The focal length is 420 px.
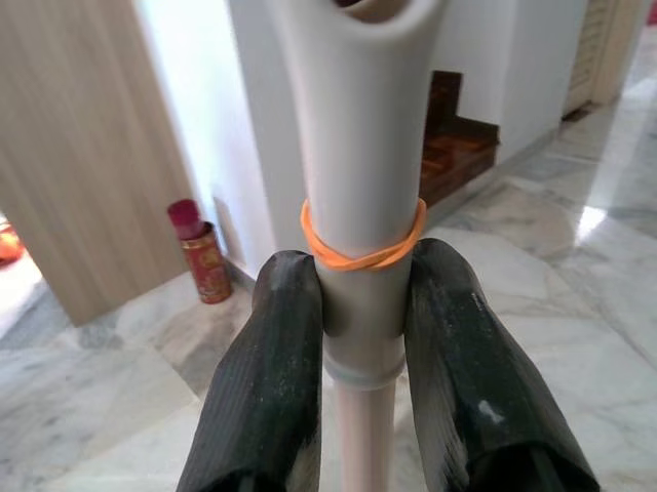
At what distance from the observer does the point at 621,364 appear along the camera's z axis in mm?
956

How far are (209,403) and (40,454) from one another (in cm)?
113.5

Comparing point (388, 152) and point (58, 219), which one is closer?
point (388, 152)

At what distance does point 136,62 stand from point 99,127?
192 millimetres

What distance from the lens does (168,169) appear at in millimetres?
1229

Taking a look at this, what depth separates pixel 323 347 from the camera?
10.0cm

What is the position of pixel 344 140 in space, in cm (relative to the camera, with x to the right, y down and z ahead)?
(0.2, -1.6, 6.5)

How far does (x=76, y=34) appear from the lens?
959mm

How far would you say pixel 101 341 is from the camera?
3.848 ft

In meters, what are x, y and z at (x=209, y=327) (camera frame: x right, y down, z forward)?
(-0.339, 0.232, 1.174)

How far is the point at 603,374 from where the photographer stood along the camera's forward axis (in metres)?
0.94

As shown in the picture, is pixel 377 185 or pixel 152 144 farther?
pixel 152 144

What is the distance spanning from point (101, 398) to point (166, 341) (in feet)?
0.66

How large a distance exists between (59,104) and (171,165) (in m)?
0.31

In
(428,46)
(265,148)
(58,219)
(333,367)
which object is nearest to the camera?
(428,46)

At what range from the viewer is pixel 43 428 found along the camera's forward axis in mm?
961

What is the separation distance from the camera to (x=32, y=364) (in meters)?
1.13

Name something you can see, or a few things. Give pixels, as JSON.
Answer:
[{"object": "orange rubber band", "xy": [357, 261]}]
